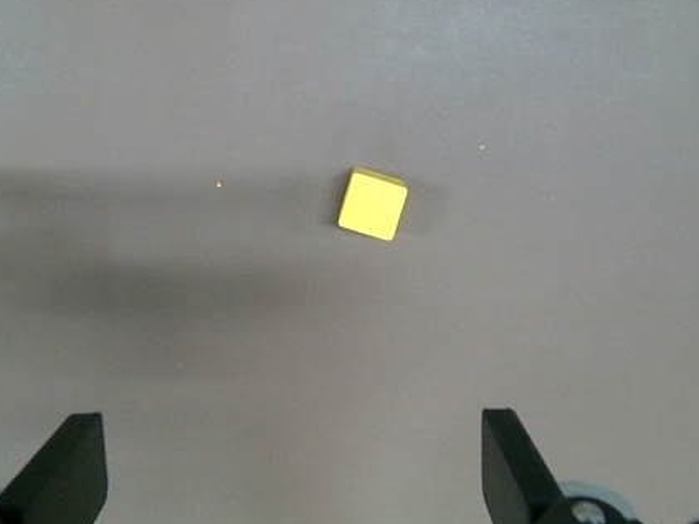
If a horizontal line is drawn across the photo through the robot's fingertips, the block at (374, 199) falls above it.
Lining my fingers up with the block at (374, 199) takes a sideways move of 5 centimetres right.
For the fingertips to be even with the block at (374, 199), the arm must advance 40 centimetres.
